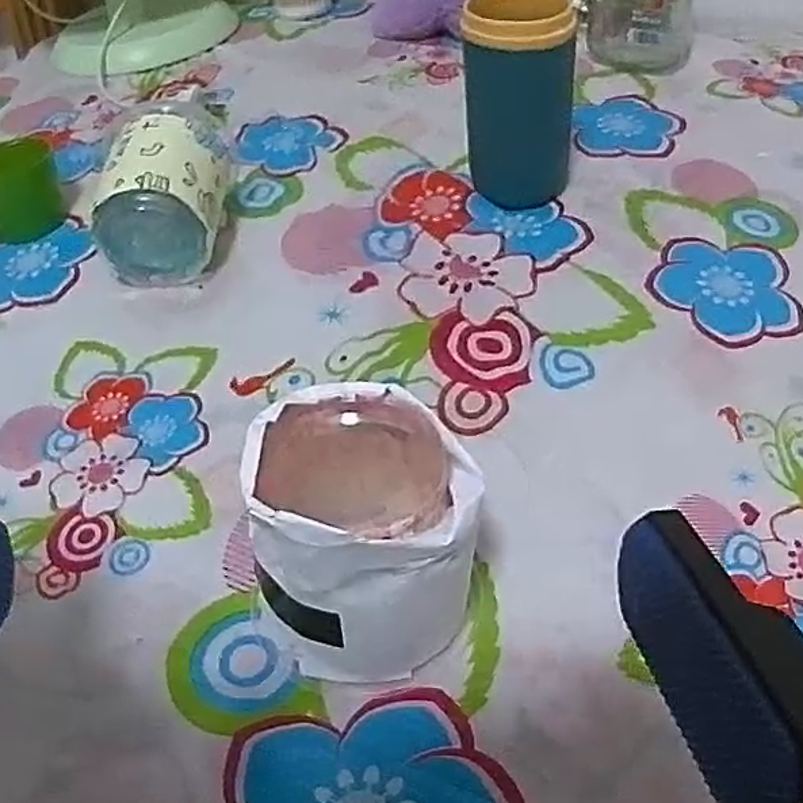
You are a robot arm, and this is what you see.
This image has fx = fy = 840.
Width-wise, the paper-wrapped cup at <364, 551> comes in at 2.4 in.
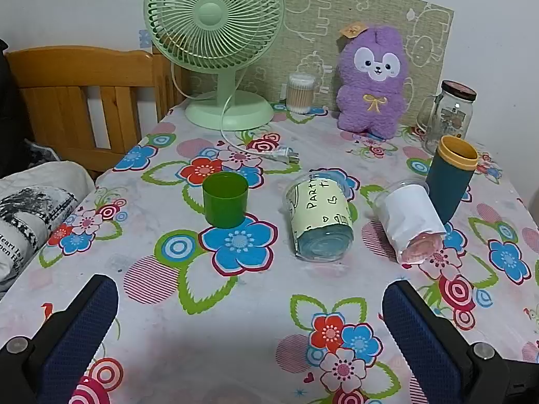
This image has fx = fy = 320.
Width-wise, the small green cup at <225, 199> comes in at 1.9 in.
